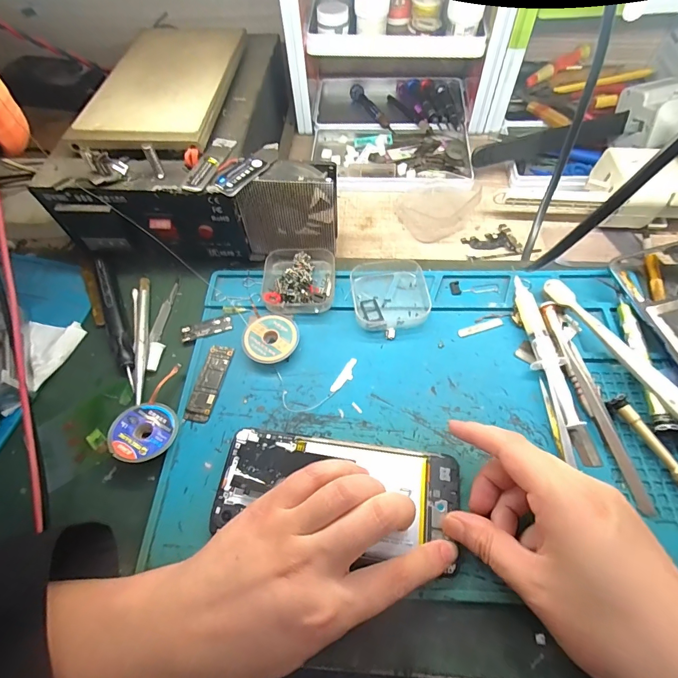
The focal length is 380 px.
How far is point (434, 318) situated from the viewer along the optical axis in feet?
1.061

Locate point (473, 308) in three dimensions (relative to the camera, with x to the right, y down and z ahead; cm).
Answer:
(11.5, -2.6, 32.7)

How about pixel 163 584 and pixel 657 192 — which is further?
pixel 657 192

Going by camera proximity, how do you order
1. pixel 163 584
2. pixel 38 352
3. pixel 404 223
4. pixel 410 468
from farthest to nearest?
pixel 404 223 > pixel 38 352 > pixel 410 468 > pixel 163 584

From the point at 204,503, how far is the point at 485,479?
7.43 inches

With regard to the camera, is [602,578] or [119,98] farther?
[119,98]

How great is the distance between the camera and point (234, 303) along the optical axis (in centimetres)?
33.7

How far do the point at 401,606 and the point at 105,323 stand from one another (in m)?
0.310

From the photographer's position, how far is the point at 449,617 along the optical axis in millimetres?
224

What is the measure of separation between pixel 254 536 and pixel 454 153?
428mm

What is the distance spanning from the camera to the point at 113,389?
0.303m

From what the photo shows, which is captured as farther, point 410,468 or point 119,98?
point 119,98

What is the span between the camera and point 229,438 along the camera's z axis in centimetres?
28.2

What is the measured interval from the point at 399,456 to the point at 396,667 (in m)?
0.115

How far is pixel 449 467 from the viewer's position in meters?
0.257

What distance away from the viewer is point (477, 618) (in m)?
0.224

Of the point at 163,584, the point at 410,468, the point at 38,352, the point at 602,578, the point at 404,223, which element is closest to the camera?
the point at 602,578

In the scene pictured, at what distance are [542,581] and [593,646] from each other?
0.027 m

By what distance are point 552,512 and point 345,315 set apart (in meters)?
0.203

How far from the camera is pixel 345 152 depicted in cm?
43.7

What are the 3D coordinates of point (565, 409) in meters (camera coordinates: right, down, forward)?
(0.160, 0.050, 0.271)

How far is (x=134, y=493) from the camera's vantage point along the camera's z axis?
26.8 centimetres

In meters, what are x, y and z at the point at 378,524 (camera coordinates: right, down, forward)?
(0.020, 0.094, 0.194)
